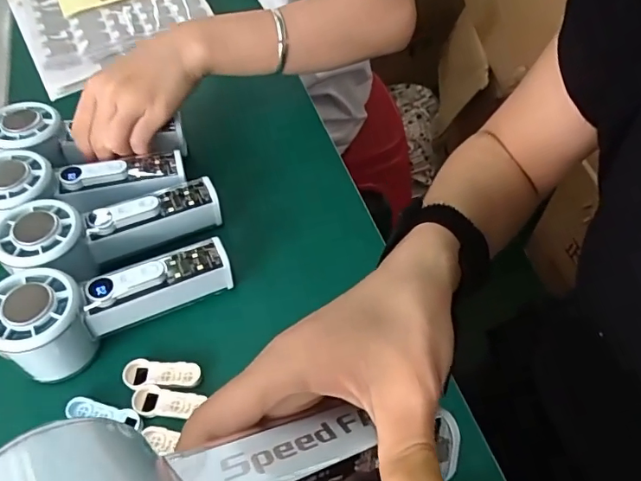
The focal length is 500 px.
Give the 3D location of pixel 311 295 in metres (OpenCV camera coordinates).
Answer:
(-0.007, 0.042, 0.385)

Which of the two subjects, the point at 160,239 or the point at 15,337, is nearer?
the point at 15,337

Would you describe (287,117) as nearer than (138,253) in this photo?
No

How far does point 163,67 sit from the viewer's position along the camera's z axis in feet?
1.301

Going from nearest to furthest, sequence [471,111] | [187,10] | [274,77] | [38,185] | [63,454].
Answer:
[63,454] → [38,185] → [274,77] → [187,10] → [471,111]

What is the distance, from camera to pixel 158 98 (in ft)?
1.288

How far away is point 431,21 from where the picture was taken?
1.385 meters

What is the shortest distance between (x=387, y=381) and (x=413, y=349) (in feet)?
0.051

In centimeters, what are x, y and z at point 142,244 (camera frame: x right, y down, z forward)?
(-13.6, 0.3, 37.9)

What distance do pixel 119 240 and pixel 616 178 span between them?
0.318m

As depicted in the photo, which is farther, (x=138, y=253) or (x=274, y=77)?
(x=274, y=77)

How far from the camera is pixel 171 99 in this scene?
15.65 inches

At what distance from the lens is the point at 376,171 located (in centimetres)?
92.1

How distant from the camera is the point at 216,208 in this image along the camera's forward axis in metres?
0.390

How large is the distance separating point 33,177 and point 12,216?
40 mm

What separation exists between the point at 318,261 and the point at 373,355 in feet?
0.771

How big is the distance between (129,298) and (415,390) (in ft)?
0.752

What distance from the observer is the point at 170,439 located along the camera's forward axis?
0.307m

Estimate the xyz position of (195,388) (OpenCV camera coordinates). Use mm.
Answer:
(-82, 97, 327)

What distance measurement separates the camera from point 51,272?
0.320 metres

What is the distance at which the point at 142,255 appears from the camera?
1.284 ft

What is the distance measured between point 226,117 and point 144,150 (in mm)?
84

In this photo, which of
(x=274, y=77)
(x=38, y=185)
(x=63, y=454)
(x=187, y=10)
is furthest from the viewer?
(x=187, y=10)
